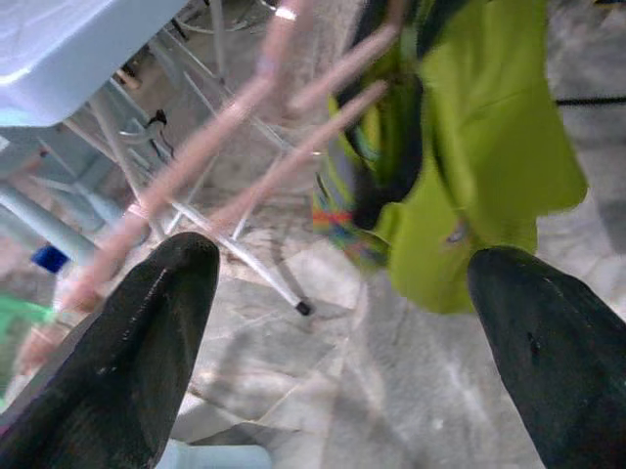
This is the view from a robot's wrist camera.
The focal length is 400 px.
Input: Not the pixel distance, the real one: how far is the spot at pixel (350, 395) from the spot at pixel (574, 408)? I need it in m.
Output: 0.823 m
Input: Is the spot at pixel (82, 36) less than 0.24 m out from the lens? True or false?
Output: False
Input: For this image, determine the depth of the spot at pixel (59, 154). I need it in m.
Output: 1.039 m
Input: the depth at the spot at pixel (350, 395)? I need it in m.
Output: 0.824 m
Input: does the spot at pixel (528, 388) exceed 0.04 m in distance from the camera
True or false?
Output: True
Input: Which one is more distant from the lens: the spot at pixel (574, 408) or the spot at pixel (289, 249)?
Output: The spot at pixel (289, 249)
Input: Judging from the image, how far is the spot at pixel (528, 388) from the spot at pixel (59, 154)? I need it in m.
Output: 1.233 m
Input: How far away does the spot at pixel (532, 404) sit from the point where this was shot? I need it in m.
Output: 0.075 m
